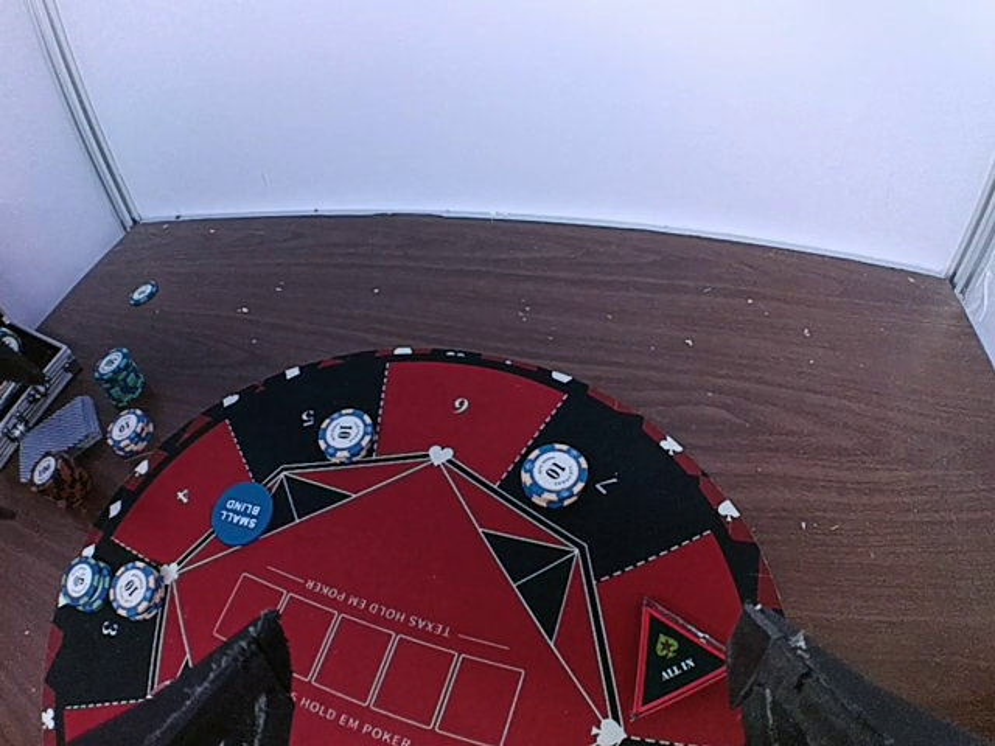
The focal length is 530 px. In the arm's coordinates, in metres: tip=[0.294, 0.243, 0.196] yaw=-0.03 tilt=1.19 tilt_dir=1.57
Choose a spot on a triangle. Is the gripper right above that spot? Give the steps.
Triangle: pixel (523, 558)
Where the gripper would land: (542, 730)
Offset right in the image ≈ -0.008 m
Offset up in the image ≈ 0.101 m
Image right, in the arm's axes = (cos(yaw), sin(yaw)) = (cos(-0.03), sin(-0.03)) = (1.000, -0.030)
Image up, in the arm's axes = (-sin(yaw), cos(yaw)) = (0.030, 1.000)
Move = offset right × image right + offset up × image up = -0.008 × (1.000, -0.030) + 0.101 × (0.030, 1.000) = (-0.005, 0.101) m
Target = tip + move = (0.294, 0.243) + (-0.005, 0.101) = (0.289, 0.344) m
Distance to move = √((-0.005)² + 0.101²) = 0.101 m
Lined up (within 0.02 m)? 0.101 ≥ 0.02, so no
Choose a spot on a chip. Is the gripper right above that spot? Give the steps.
Chip: pixel (347, 431)
Where the gripper would land: (542, 730)
Offset right in the image ≈ -0.127 m
Offset up in the image ≈ 0.190 m
Image right, in the arm's axes = (cos(yaw), sin(yaw)) = (cos(-0.03), sin(-0.03)) = (1.000, -0.030)
Image up, in the arm's axes = (-sin(yaw), cos(yaw)) = (0.030, 1.000)
Move = offset right × image right + offset up × image up = -0.127 × (1.000, -0.030) + 0.190 × (0.030, 1.000) = (-0.121, 0.194) m
Target = tip + move = (0.294, 0.243) + (-0.121, 0.194) = (0.173, 0.437) m
Distance to move = √((-0.121)² + 0.194²) = 0.229 m
Lined up (within 0.02 m)? 0.229 ≥ 0.02, so no
